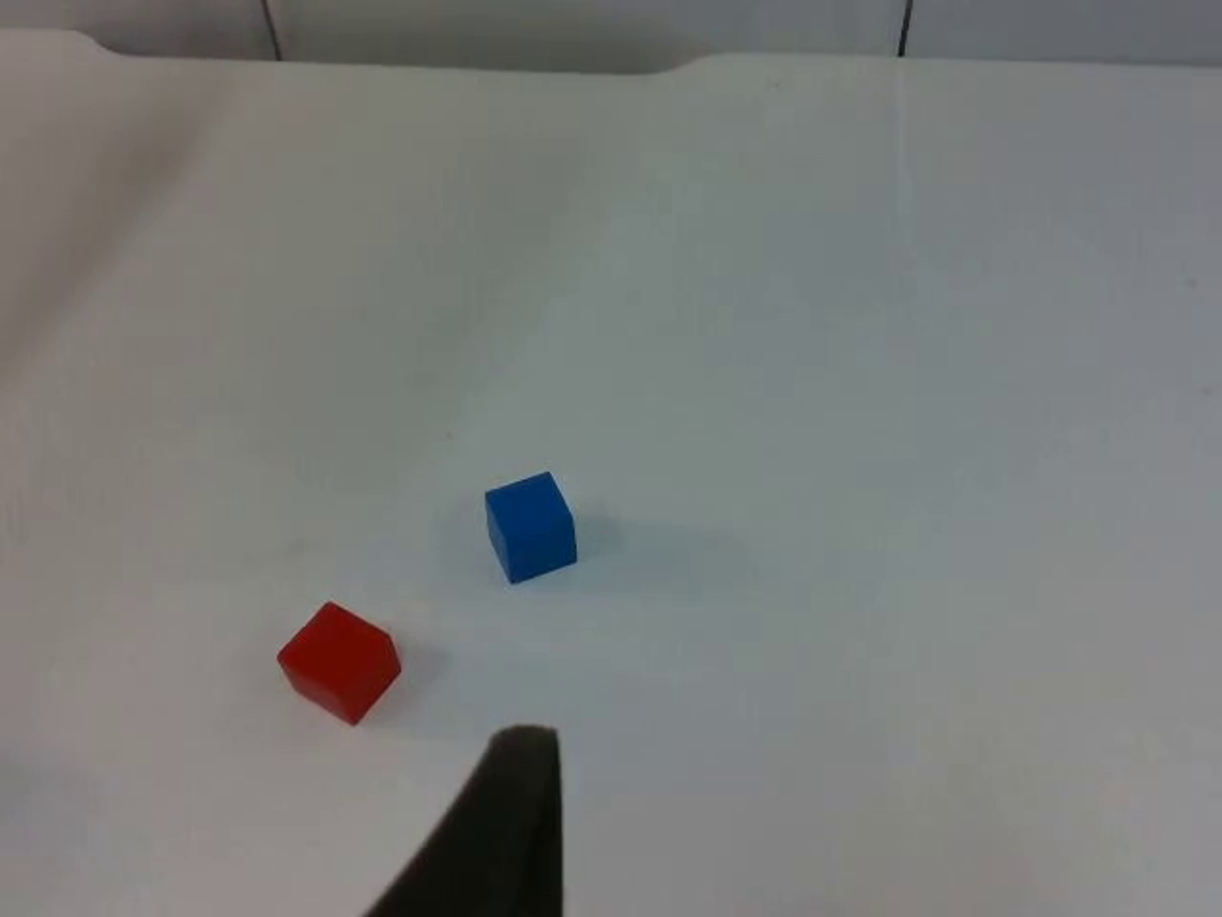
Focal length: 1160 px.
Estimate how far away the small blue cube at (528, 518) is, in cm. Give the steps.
True size ≈ 3.9 cm
Endpoints: (516, 482), (547, 573)
Size in pixels = sqrt((547 - 516)^2 + (573 - 482)^2) = 96 px
Distance = focal length * true size / size in pixels = 1160 * 3.9 / 96 = 47.1 cm
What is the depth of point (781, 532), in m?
0.487
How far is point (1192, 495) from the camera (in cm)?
49.2
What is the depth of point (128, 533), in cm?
49.7
